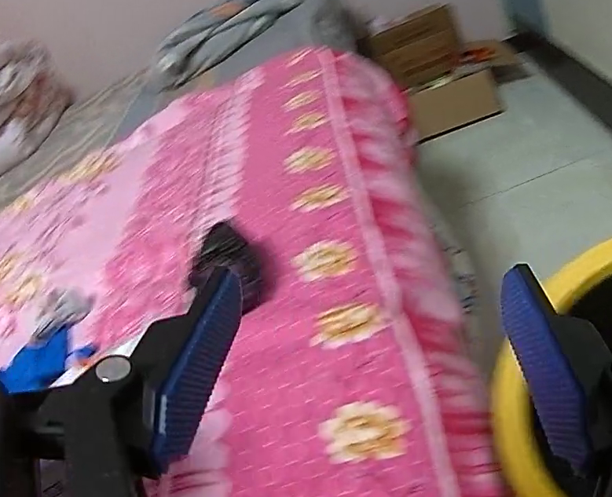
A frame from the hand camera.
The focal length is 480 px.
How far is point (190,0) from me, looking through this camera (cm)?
Point (190,0) sits about 161.5 centimeters away.
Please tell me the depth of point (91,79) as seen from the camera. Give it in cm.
182.9 centimeters, roughly.
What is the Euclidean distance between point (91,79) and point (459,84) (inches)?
I'd say 58.8 inches.
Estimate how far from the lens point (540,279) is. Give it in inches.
Maybe 38.3 inches.
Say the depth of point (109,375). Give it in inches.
3.3 inches or so.
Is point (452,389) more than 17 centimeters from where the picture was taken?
Yep
